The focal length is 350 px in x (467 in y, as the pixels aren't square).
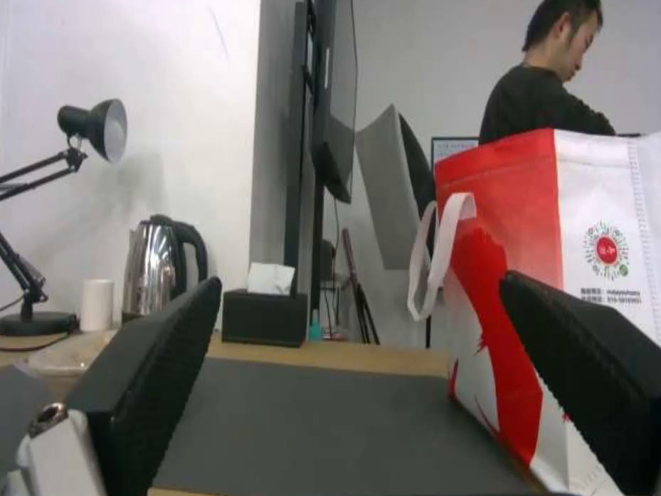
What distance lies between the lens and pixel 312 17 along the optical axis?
1.13m

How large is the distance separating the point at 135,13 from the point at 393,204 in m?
1.32

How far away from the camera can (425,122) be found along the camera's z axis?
3.18 m

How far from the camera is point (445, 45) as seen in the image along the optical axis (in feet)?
10.38

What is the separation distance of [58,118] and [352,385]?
82.0 cm

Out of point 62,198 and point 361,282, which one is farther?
point 361,282

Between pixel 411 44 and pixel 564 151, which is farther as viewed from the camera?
pixel 411 44

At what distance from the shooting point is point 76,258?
3.428ft

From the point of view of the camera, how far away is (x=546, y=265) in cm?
34.3

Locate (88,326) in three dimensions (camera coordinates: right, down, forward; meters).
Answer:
(-0.576, 0.140, 0.823)

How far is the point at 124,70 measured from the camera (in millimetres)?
1034

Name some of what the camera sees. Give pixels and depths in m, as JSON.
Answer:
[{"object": "takeout bag", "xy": [515, 213], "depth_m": 0.365}]

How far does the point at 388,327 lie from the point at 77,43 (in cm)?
269.3

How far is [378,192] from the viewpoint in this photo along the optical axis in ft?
6.62

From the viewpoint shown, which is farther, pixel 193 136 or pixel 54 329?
pixel 193 136

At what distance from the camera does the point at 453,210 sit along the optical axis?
397mm

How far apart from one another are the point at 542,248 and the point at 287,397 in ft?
1.28

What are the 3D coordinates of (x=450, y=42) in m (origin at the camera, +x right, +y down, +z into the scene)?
(1.090, -1.407, 3.156)
